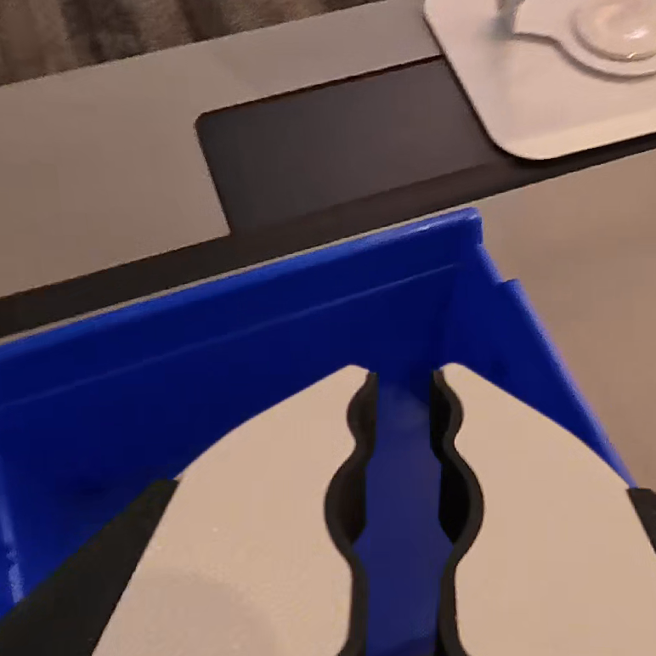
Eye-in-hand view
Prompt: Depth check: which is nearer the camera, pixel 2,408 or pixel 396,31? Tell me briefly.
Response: Pixel 2,408, by the look of it.

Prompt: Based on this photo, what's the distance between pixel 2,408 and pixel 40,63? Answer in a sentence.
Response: I get 1.577 m.

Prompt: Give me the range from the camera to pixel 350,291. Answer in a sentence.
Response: The depth is 0.272 m.

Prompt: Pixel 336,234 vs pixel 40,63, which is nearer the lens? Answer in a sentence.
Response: I'd say pixel 336,234.

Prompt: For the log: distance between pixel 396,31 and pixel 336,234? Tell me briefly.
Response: Roughly 0.171 m.

